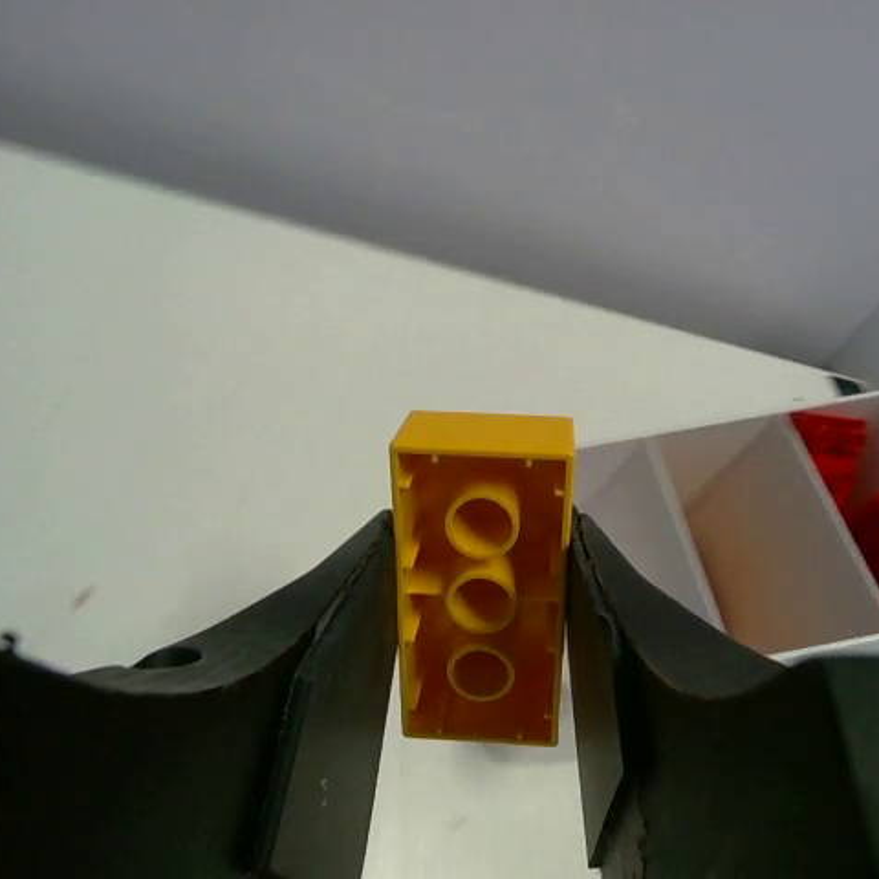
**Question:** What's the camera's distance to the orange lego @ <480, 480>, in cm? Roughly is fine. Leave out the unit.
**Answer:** 12

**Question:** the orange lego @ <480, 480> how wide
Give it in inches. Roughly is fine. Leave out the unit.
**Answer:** 1

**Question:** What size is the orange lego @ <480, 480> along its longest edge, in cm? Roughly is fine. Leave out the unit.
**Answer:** 6

